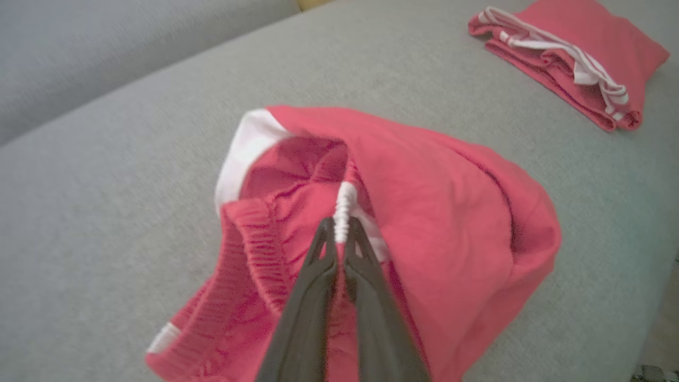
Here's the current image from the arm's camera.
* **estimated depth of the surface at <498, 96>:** 24.4 cm
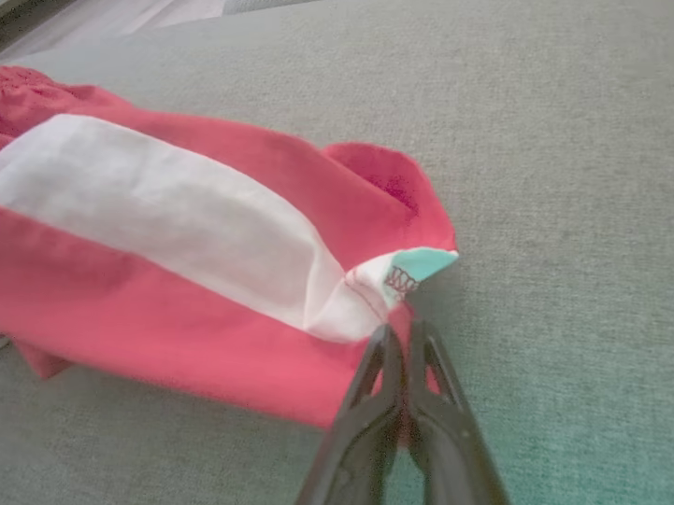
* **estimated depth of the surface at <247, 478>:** 14.3 cm
